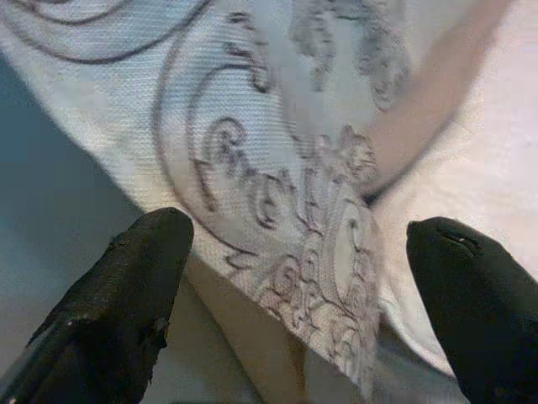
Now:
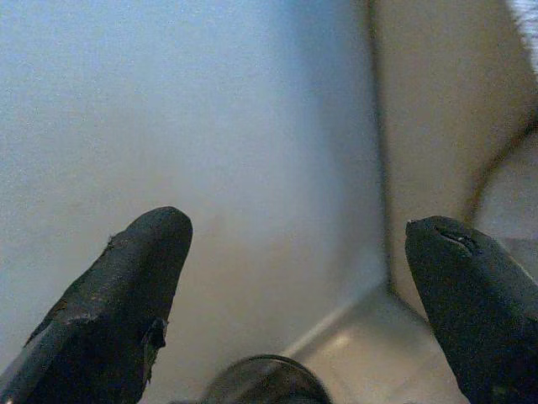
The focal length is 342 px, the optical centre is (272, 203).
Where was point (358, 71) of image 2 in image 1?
hidden
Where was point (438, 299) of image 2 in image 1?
on the gripper
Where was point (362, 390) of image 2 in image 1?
out of view
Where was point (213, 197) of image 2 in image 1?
out of view
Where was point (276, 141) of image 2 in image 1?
hidden
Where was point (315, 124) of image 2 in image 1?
hidden
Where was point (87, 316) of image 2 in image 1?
on the gripper
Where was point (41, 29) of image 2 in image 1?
out of view
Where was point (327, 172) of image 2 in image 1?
hidden
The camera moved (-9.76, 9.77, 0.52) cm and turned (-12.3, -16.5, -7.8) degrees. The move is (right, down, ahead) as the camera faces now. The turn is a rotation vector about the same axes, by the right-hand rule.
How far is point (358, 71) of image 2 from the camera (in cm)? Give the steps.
Same point in image 1: hidden, so can't triangulate
Depth by eye ≈ 40.3 cm
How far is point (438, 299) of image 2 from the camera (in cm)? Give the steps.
Same point in image 1: it moves with the camera, so can't triangulate
Depth by eye ≈ 8.4 cm
